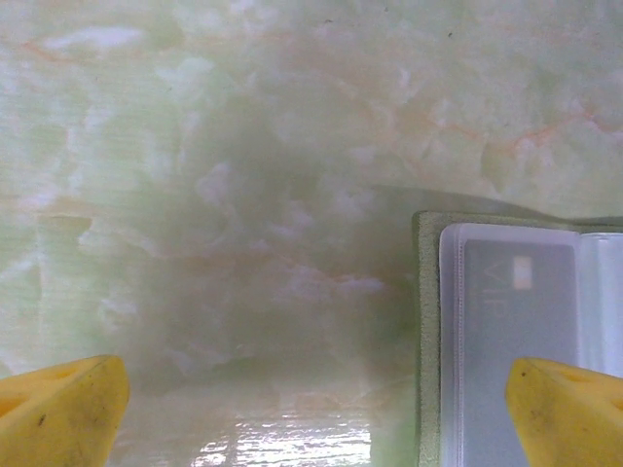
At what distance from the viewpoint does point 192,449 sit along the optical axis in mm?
126

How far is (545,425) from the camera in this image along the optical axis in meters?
0.078

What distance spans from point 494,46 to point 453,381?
0.136 m

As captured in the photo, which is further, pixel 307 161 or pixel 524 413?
pixel 307 161

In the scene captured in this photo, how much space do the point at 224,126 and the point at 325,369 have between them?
0.093m

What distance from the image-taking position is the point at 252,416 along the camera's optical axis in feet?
0.427

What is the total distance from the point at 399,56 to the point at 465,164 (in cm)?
5.0

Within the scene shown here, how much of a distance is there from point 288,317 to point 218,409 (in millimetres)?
38

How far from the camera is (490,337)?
5.27 inches

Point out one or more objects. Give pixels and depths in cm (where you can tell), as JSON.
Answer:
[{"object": "holder", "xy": [429, 320], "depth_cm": 13.1}, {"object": "card", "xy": [517, 350]}]

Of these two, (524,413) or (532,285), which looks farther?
(532,285)

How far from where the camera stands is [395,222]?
0.476ft

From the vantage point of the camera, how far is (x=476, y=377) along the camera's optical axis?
0.131 meters

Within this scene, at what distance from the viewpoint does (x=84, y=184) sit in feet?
0.407

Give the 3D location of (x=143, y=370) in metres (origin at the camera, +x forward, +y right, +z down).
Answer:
(0.124, -0.055, 0.045)

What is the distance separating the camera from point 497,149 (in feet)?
0.513

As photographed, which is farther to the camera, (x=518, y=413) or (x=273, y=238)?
(x=273, y=238)

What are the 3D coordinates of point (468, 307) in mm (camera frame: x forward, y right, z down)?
(133, 55, 26)
